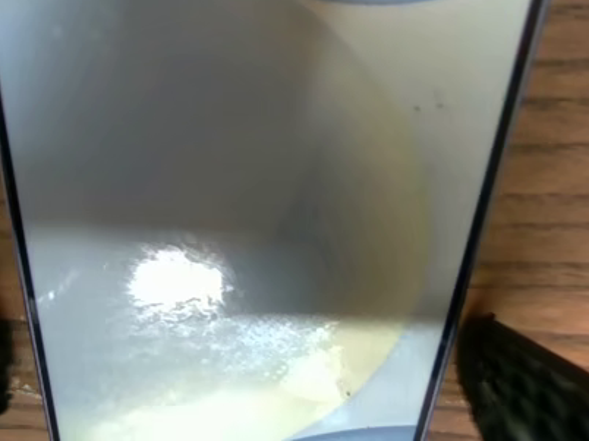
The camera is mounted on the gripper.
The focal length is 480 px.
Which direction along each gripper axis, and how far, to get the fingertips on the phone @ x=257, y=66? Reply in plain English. Measured from the fingertips in the gripper frame, the phone lies 0.2 inches right, 2.2 inches up and 0.0 inches forward.
